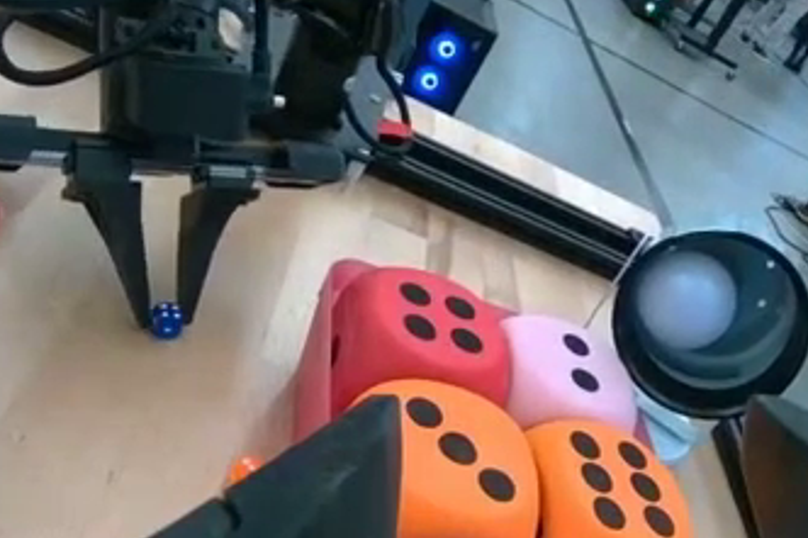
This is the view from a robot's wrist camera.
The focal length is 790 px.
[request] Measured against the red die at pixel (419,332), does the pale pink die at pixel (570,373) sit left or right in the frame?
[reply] right
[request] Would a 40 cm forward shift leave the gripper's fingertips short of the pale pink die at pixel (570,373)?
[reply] no
